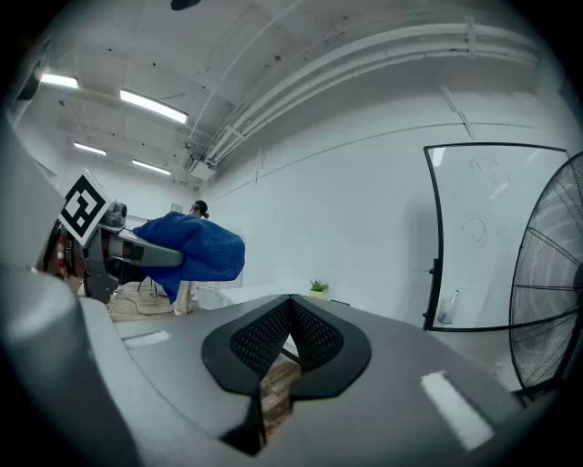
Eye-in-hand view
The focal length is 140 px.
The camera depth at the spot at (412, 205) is 74 cm.
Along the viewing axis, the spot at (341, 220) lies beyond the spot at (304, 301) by 98 cm.
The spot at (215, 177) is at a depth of 368 cm.
